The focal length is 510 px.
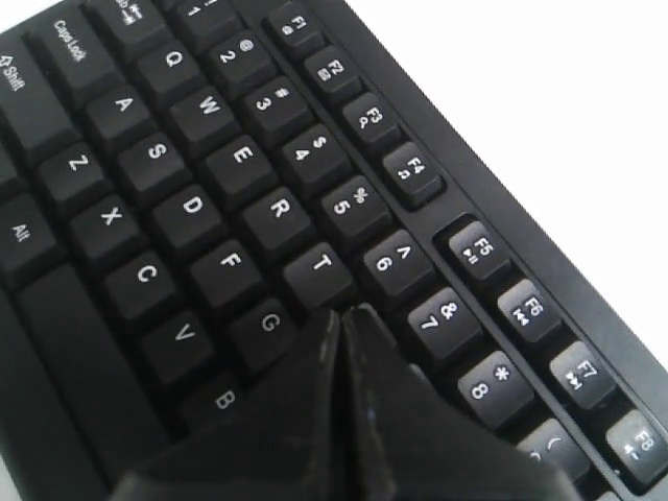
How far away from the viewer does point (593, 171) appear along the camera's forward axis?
16.5 centimetres

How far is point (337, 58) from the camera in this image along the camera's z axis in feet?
0.50

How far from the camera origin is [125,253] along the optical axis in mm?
135

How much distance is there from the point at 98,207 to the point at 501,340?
11.0 centimetres

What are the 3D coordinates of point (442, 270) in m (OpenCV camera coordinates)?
(0.029, 0.011, 0.135)

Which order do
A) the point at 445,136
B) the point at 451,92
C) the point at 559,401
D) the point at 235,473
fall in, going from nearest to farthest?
the point at 235,473, the point at 559,401, the point at 445,136, the point at 451,92

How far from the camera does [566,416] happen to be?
0.12 m

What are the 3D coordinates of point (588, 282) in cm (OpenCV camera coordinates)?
(6.6, 1.4, 13.5)

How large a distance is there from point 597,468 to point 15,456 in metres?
0.14

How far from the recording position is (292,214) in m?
0.14

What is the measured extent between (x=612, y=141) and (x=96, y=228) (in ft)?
0.52

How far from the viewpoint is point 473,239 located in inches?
5.29

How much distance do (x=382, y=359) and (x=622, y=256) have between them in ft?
0.34

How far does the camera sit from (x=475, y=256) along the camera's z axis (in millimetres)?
133

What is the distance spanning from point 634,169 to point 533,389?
0.09 m

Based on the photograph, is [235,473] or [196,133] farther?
[196,133]

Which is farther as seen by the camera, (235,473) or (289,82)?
(289,82)

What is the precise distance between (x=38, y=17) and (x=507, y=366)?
0.17 metres

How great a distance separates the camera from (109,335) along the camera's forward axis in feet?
0.42

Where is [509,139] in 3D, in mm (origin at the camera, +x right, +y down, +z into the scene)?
(58, -29, 169)

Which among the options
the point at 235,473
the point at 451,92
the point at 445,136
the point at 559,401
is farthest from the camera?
the point at 451,92

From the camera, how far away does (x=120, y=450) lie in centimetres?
12.1

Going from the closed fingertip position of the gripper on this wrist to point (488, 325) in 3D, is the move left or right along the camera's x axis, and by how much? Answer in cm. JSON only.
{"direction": "right", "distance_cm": 3.8}

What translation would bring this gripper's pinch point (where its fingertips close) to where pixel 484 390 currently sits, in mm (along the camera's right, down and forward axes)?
(34, 5, 3)

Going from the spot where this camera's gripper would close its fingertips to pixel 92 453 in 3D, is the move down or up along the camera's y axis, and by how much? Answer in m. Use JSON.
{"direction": "down", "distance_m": 0.019}

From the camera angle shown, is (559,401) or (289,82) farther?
(289,82)

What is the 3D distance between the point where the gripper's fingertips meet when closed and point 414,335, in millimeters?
21
